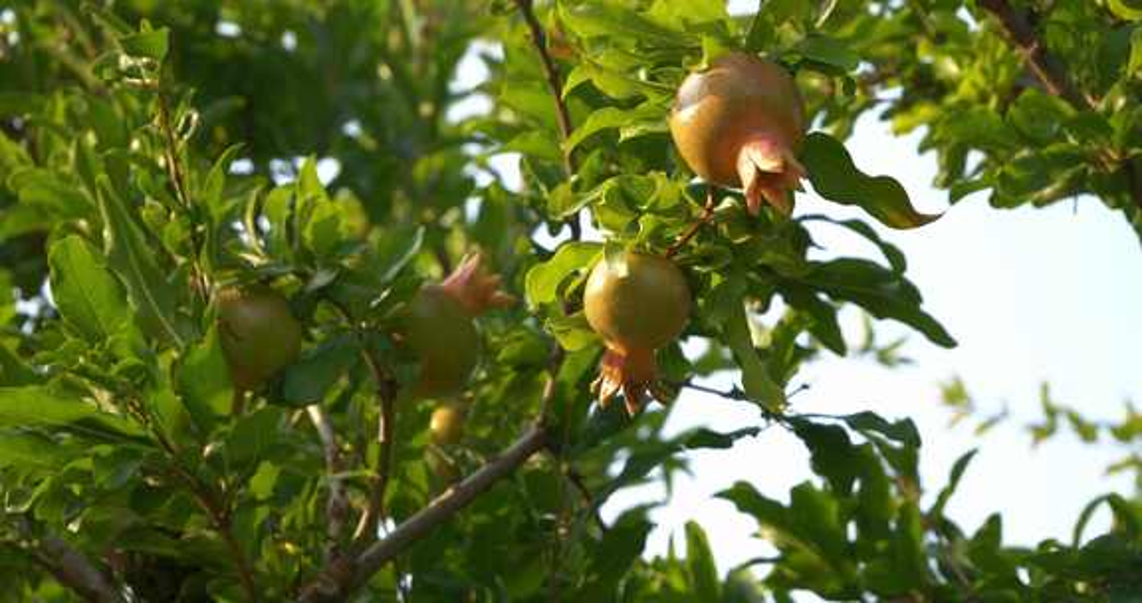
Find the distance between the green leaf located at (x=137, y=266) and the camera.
Approximately 1159 mm.

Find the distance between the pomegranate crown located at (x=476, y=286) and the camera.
Approximately 1279 mm.

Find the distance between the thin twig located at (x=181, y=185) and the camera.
Approximately 1207 mm.

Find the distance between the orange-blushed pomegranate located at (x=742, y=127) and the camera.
Approximately 1000 mm.

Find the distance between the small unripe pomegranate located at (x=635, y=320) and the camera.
Approximately 1036 mm.

